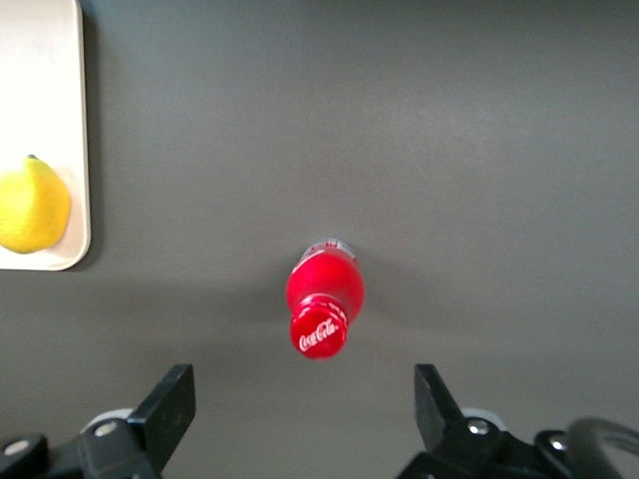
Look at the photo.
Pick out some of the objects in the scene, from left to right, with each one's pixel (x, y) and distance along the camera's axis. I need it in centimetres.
yellow lemon: [35, 203], 31.4 cm
white tray: [42, 83], 34.1 cm
red coca-cola bottle: [324, 290], 21.2 cm

